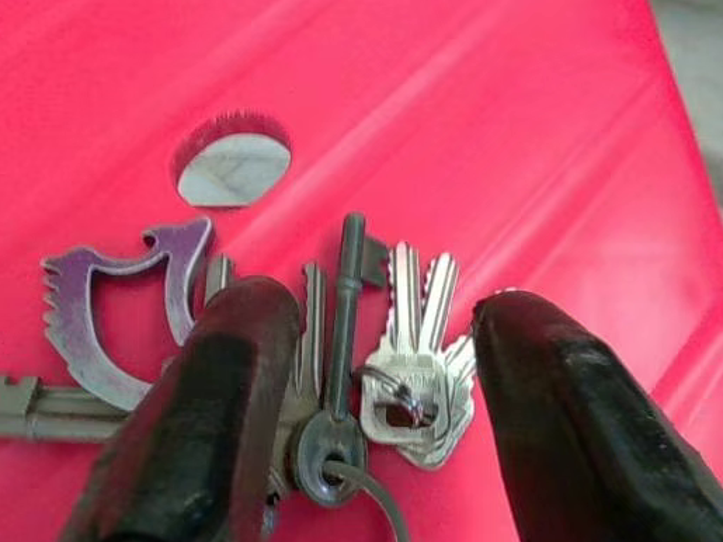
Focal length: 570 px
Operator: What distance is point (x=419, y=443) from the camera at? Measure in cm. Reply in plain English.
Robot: In this image, the depth of point (x=419, y=443) is roughly 11.1 cm.
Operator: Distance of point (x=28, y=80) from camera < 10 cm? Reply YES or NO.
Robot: NO
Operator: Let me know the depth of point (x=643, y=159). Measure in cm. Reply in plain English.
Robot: Along the camera's viewing axis, point (x=643, y=159) is 15.6 cm out.
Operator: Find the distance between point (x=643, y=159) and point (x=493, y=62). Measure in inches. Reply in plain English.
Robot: A straight line from point (x=643, y=159) to point (x=493, y=62) would be 1.9 in long.
